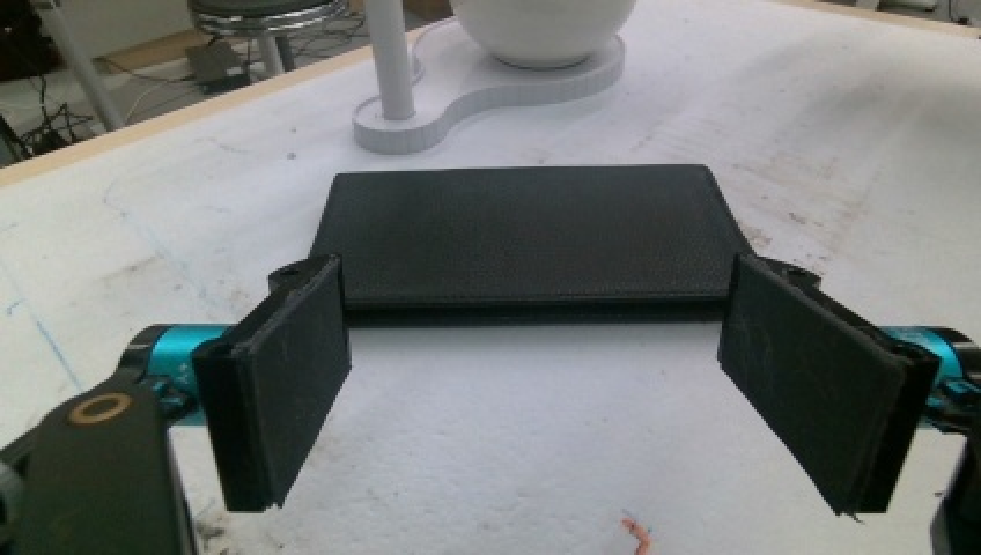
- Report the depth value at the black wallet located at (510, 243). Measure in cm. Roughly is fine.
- about 22 cm
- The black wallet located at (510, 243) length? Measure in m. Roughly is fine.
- about 0.19 m
